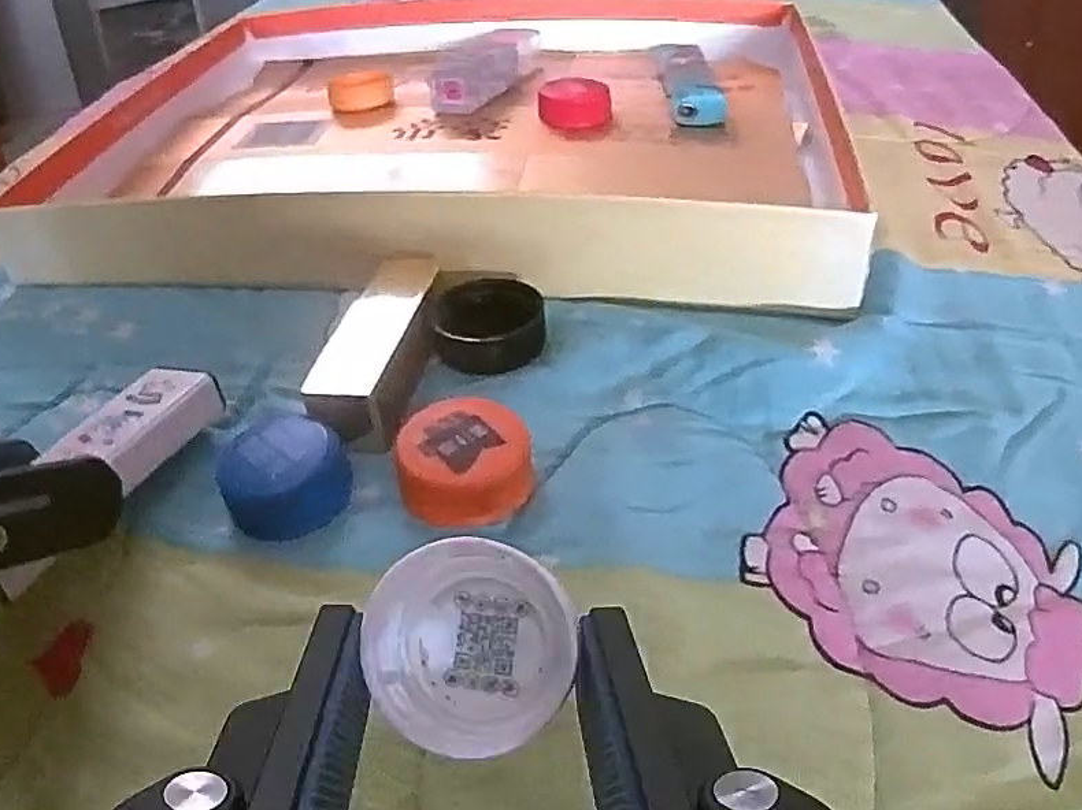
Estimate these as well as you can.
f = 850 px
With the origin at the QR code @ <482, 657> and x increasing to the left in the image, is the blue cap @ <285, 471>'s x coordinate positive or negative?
positive

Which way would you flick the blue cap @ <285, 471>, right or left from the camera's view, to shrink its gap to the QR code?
right

